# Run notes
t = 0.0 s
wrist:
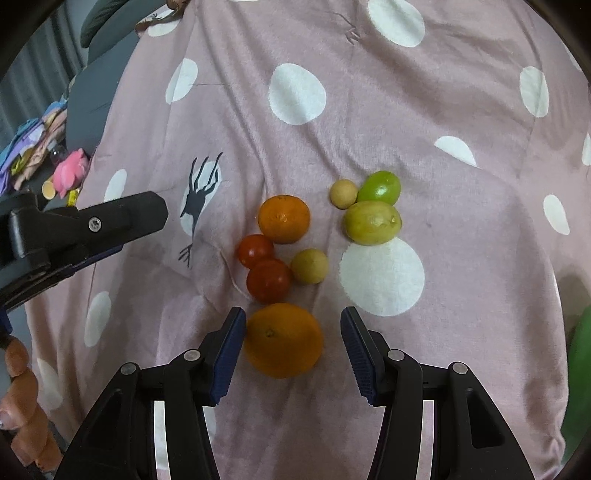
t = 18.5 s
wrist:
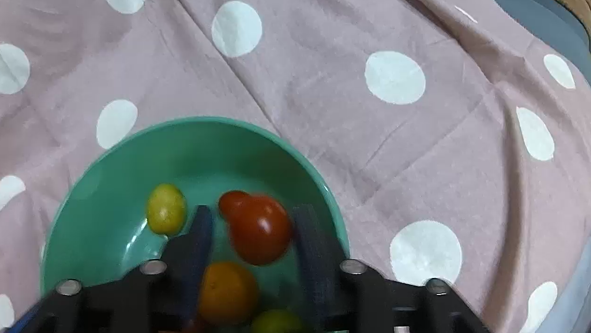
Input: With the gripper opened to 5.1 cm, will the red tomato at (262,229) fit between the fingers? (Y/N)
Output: Y.
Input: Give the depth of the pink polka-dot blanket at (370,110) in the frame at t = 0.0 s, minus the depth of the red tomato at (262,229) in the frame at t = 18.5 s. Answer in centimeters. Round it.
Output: 8
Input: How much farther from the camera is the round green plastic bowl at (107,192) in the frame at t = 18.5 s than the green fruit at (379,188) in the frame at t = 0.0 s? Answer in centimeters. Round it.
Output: 3
